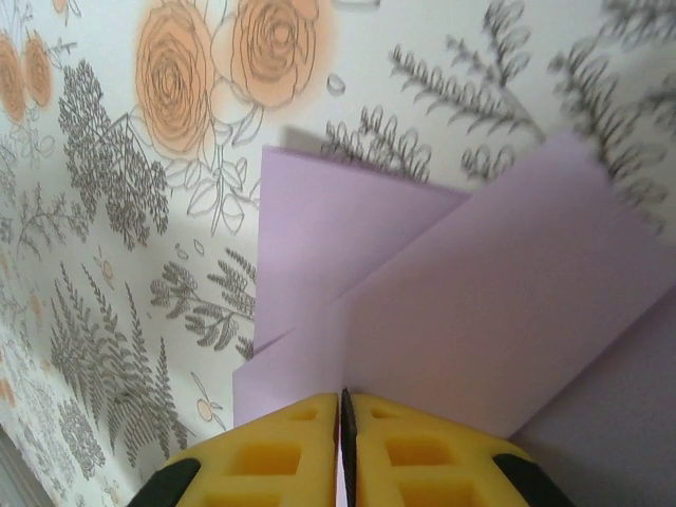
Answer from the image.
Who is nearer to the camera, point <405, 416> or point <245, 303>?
point <405, 416>
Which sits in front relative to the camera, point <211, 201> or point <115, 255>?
point <211, 201>
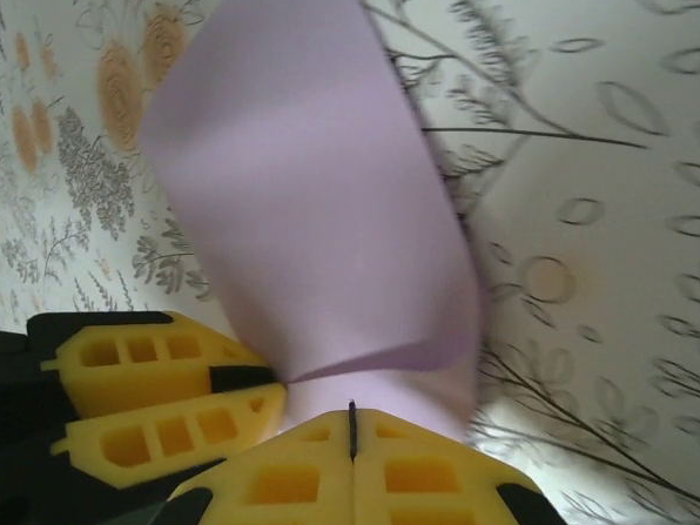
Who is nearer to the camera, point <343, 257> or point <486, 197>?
point <486, 197>
